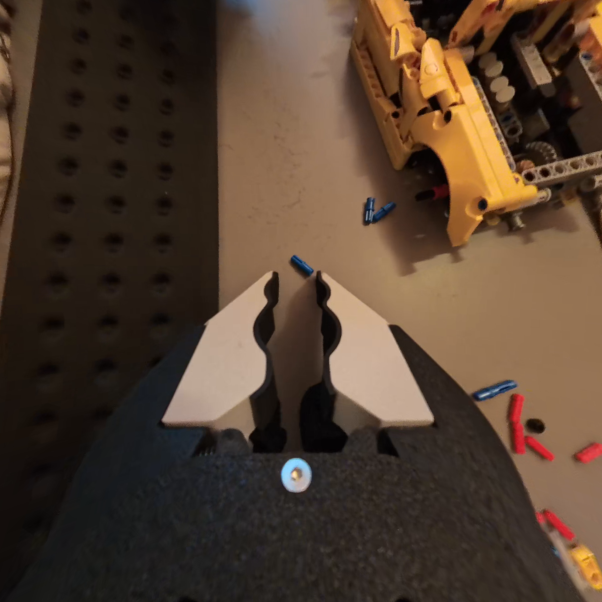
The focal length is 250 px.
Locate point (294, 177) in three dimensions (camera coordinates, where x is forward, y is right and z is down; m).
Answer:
(0.166, -0.004, -0.081)

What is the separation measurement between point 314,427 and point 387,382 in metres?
0.085

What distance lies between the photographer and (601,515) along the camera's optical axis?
136 millimetres

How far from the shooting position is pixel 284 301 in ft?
0.501

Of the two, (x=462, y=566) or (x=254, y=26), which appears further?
(x=254, y=26)

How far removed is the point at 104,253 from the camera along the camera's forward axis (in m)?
0.130

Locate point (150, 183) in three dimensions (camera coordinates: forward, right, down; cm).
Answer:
(14.0, -8.4, -6.5)

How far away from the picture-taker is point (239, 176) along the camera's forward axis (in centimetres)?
16.6

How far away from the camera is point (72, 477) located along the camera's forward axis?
0.370 ft

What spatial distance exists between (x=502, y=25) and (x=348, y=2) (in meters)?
0.130

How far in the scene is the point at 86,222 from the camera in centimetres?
13.2

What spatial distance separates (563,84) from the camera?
0.141 m

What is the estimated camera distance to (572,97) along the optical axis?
5.52 inches

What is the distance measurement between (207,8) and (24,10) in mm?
136

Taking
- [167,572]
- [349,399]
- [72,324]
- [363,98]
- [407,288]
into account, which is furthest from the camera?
[363,98]

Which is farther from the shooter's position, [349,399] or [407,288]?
[407,288]

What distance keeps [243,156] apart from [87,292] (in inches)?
4.79

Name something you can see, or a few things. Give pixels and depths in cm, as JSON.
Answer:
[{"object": "short blue pin", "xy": [301, 265], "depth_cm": 15.1}, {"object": "dark strip", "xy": [107, 195], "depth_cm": 13.6}]
